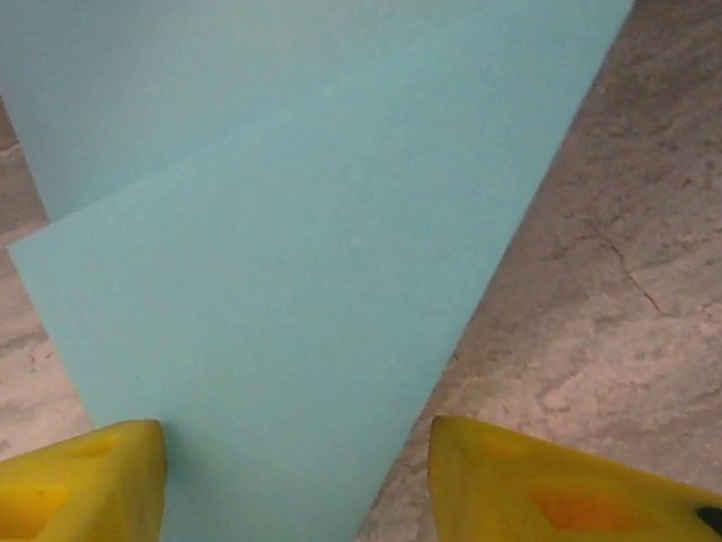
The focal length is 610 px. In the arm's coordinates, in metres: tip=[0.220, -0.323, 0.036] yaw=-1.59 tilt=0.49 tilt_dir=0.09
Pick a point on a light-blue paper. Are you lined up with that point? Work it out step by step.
Light-blue paper: at (296, 76)
Going straight down, the gripper lands at: (295, 441)
Error right in the picture ≈ 0.000 m
Error up in the picture ≈ 0.060 m
Picture right, in the arm's axes = (cos(yaw), sin(yaw)) = (cos(-1.59), sin(-1.59)) = (-0.019, -1.000)
Picture up, in the arm's axes = (-sin(yaw), cos(yaw)) = (1.000, -0.019)
Move = error right × picture right + error up × picture up = 0.000 × (-0.019, -1.000) + 0.060 × (1.000, -0.019) = (0.060, -0.001) m
New position = tip + move = (0.220, -0.323) + (0.060, -0.001) = (0.280, -0.324) m
Distance to move = √(0.060² + (-0.001)²) = 0.060 m
Lined up (within 0.02 m)? 0.060 ≥ 0.02, so no
